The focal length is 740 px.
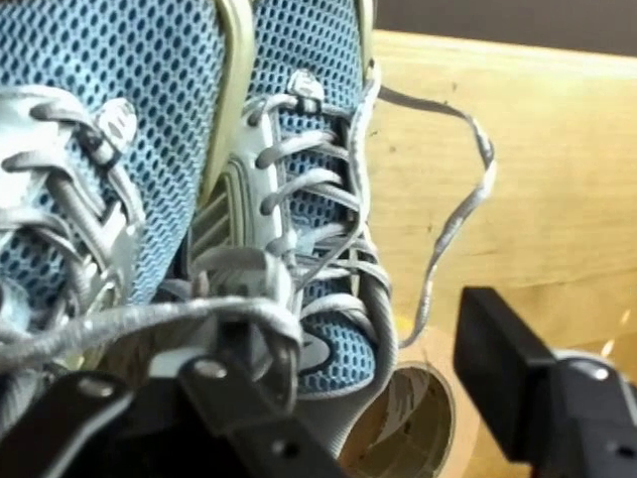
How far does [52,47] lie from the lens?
0.612 feet

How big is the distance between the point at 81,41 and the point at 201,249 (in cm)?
9.4

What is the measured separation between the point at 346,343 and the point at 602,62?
32.9 centimetres

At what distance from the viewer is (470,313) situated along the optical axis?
16.4 cm

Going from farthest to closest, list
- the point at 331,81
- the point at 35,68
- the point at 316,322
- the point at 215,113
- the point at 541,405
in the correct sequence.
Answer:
1. the point at 331,81
2. the point at 316,322
3. the point at 215,113
4. the point at 35,68
5. the point at 541,405

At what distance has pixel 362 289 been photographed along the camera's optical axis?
269 millimetres

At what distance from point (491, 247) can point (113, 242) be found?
315 mm

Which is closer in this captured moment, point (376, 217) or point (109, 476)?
point (109, 476)

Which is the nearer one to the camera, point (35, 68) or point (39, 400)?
point (39, 400)

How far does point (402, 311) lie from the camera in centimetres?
42.7

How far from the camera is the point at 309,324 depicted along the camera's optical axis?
261 mm

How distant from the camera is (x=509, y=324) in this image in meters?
0.149

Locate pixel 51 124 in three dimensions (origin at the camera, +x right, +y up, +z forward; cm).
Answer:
(-6.7, 2.9, 17.9)

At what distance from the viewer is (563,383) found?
0.127 meters

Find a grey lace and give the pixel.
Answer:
(131, 322)

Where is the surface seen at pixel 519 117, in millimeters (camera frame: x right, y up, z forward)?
(117, 72, 461)

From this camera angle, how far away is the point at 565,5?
964 mm

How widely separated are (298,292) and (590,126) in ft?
1.057
